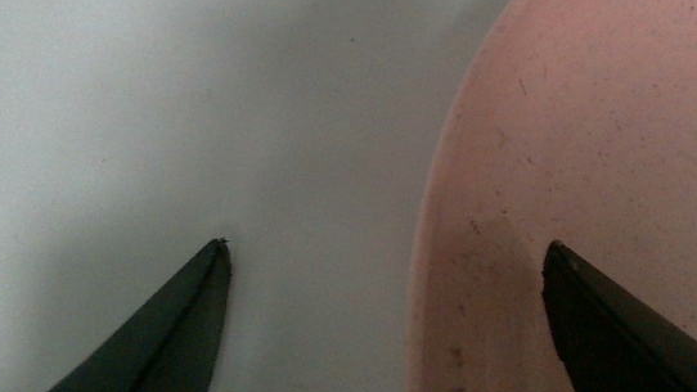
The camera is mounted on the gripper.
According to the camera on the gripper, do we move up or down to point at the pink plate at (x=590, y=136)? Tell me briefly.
Go up.
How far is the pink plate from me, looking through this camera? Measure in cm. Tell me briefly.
11.6 centimetres from the camera.
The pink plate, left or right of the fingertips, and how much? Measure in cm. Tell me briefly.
It's 5.1 centimetres right.
